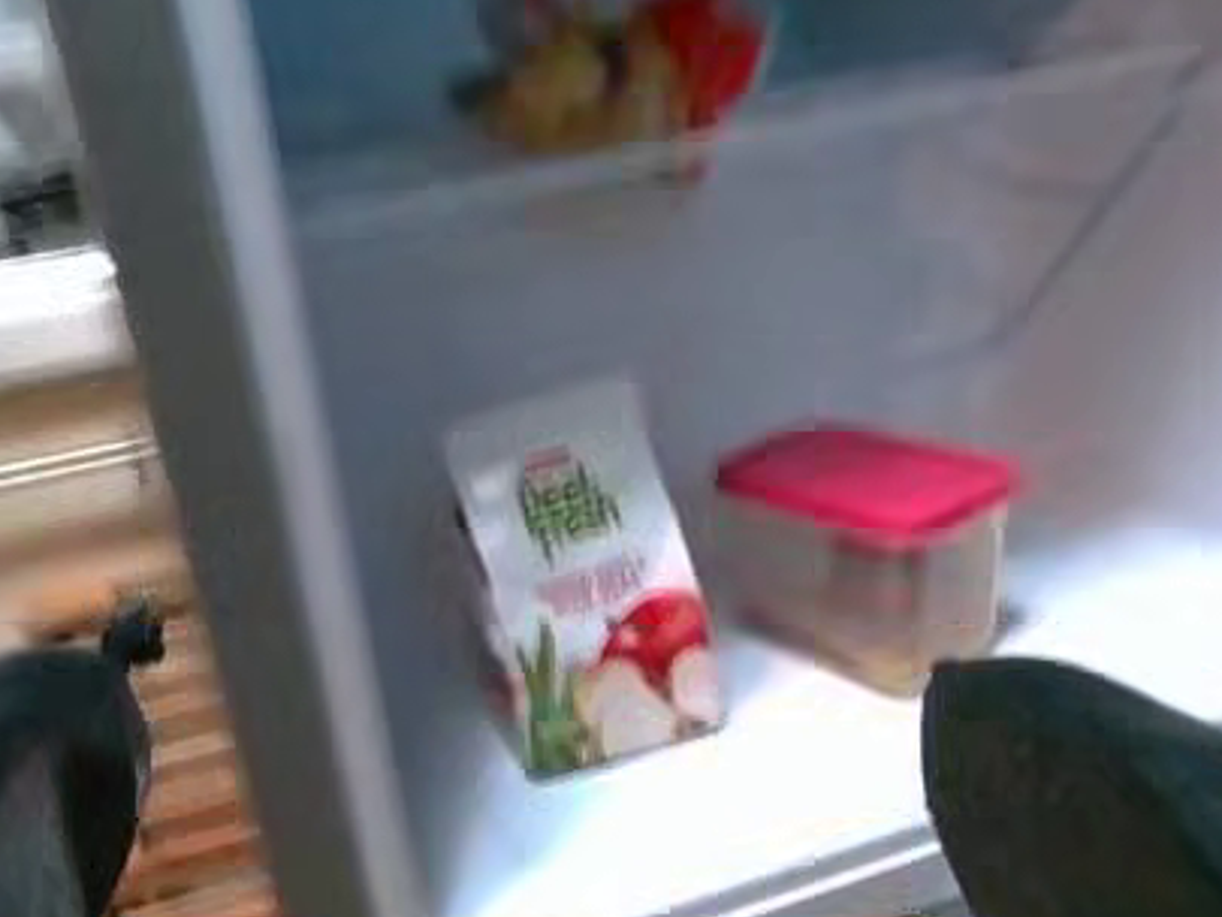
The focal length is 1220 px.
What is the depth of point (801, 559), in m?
0.440
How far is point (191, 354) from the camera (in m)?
0.260
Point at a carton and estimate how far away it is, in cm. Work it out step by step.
Location: (583, 580)
Edges: (528, 398), (635, 756)
Size in the image = √((635 - 528)² + (756 - 398)²) = 374 px
True size ≈ 12.6 cm
Depth = focal length × true size / size in the image = 1220 × 12.6 / 374 = 41.1 cm
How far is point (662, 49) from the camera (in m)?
0.382
